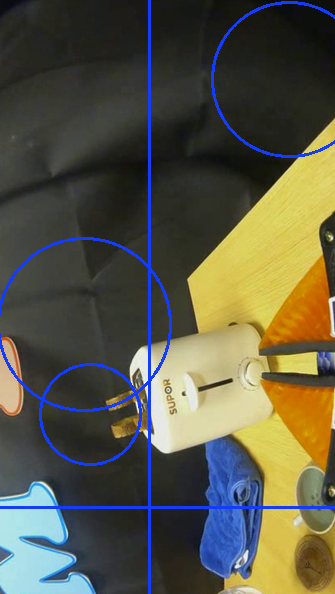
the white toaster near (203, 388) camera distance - 24.1 centimetres
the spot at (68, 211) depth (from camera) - 41.5 centimetres
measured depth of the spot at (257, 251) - 27.9 centimetres
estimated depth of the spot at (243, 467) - 29.0 centimetres
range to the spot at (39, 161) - 33.2 centimetres
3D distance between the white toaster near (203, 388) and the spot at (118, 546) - 40.3 centimetres
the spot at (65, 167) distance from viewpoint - 35.5 centimetres
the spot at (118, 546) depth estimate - 31.8 centimetres
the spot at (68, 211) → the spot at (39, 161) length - 11.2 centimetres
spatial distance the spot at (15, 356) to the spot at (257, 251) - 48.8 centimetres
